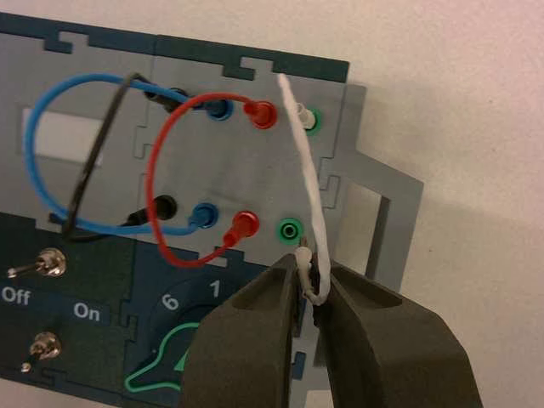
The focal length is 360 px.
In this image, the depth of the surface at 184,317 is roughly 0.202 metres.
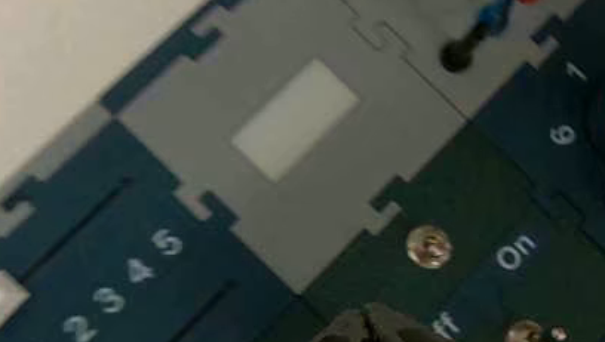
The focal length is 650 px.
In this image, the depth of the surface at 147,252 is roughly 0.242 metres.
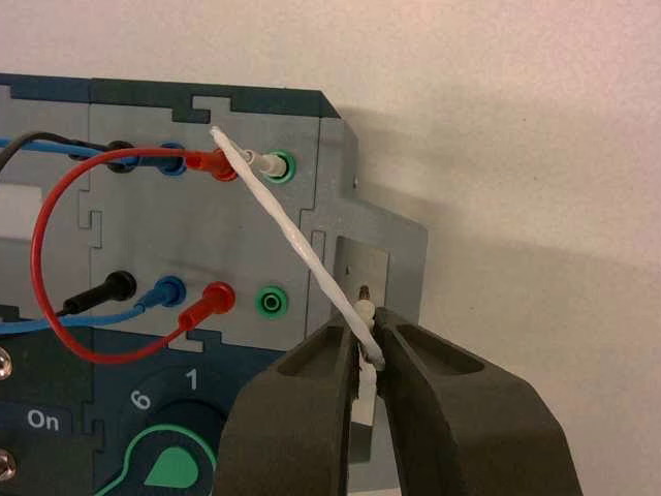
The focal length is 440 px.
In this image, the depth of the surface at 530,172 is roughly 0.247 metres.
